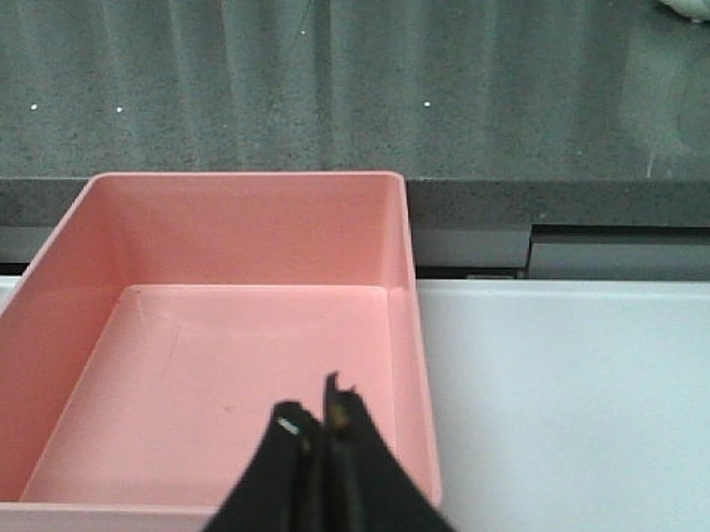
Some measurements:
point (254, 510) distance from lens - 81 millimeters
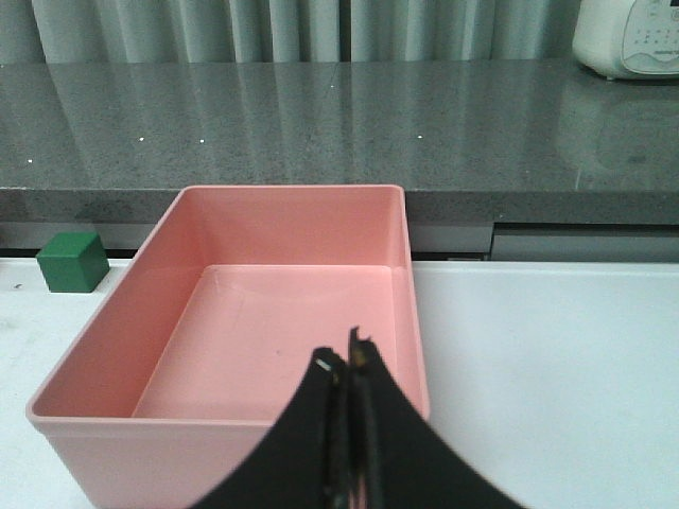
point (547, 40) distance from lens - 1064 millimeters
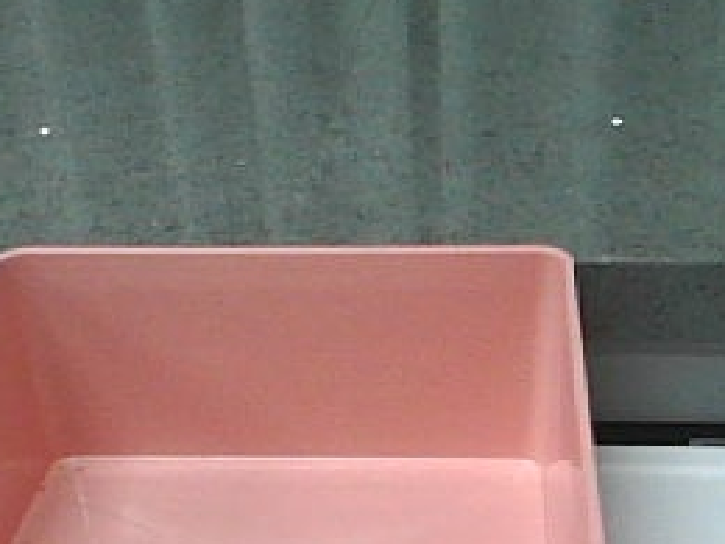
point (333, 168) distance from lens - 665 millimeters
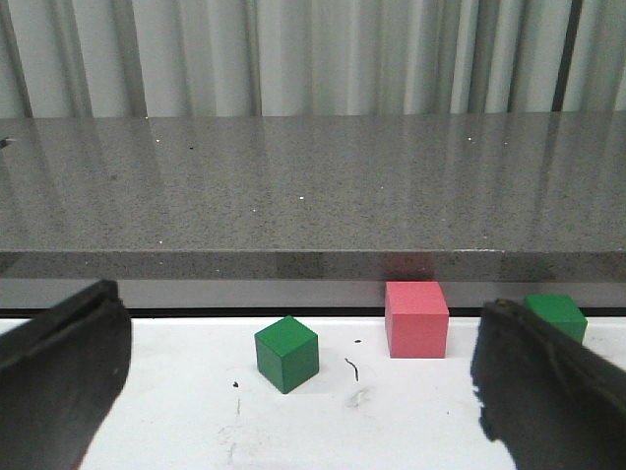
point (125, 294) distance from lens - 608 millimeters
